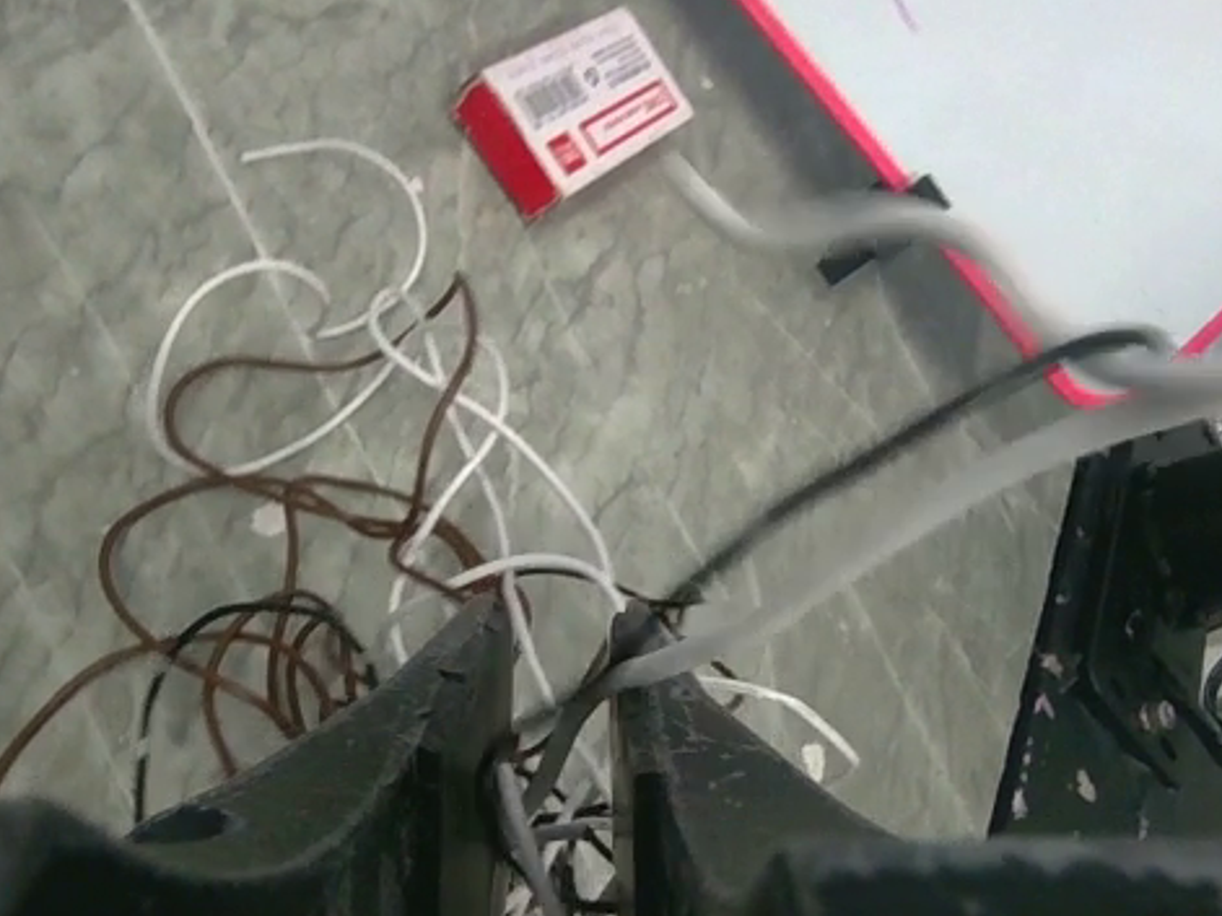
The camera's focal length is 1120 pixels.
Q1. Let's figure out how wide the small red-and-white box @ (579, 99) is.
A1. ~0.037 m

